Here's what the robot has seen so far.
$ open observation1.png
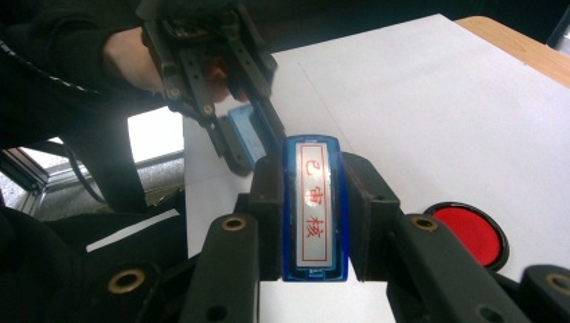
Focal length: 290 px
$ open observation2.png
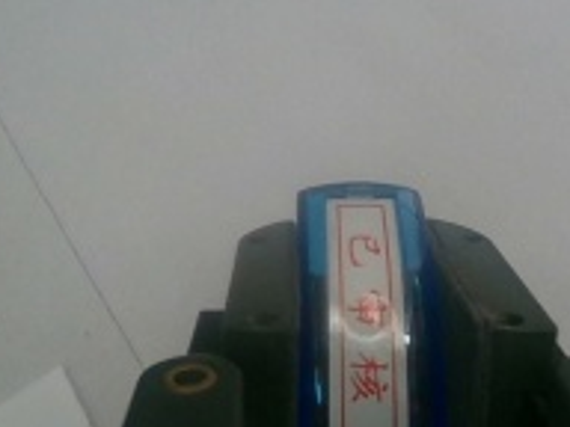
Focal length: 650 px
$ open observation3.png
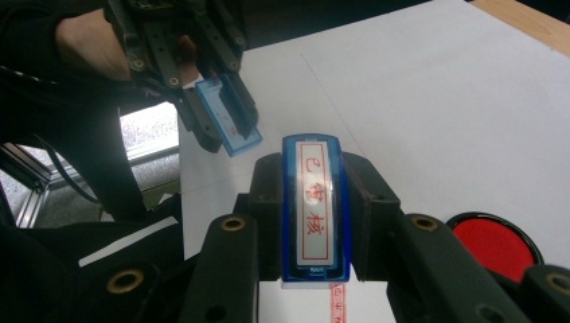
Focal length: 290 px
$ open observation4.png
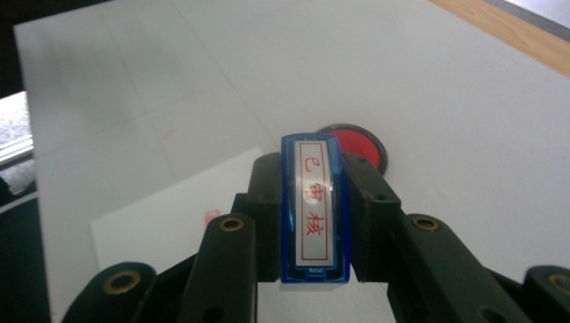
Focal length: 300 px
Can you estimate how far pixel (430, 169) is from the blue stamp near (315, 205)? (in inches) 8.0 inches.
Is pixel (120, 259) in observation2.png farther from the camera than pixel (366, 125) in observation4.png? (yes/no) No.
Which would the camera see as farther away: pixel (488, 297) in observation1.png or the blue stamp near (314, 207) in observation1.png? The blue stamp near (314, 207) in observation1.png.
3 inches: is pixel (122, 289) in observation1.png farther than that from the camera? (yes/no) No.
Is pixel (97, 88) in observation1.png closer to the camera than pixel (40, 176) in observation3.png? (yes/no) Yes.
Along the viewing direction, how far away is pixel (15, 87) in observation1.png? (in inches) 10.8 inches.
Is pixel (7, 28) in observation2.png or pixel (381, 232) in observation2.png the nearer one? Pixel (381, 232) in observation2.png.
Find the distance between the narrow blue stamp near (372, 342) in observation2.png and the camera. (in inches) 3.3 inches.
